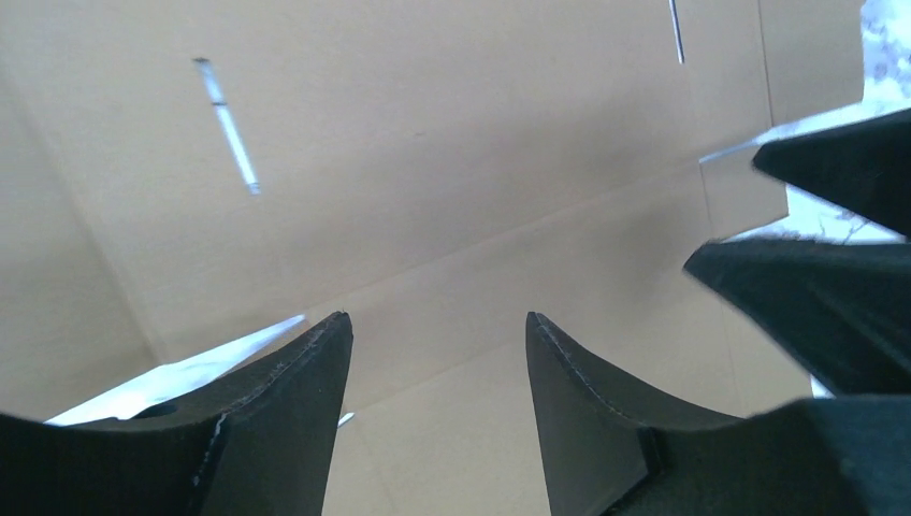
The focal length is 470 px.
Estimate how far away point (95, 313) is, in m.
0.199
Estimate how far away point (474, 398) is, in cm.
26.6
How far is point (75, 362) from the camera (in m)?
0.199
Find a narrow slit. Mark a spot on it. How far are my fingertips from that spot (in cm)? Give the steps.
Where the fingertips would meet: at (437, 322), depth ≈ 14.9 cm
Narrow slit: at (203, 63), depth ≈ 20.0 cm
Ahead = object depth - fingertip depth = 20.0 - 14.9 = 5.1 cm
Right of the fingertips ≈ -10.4 cm
Down from the fingertips ≈ -10.5 cm
Distance = √(ahead² + right² + down²) = √(5.1² + (-10.4)² + (-10.5)²) = 15.6 cm
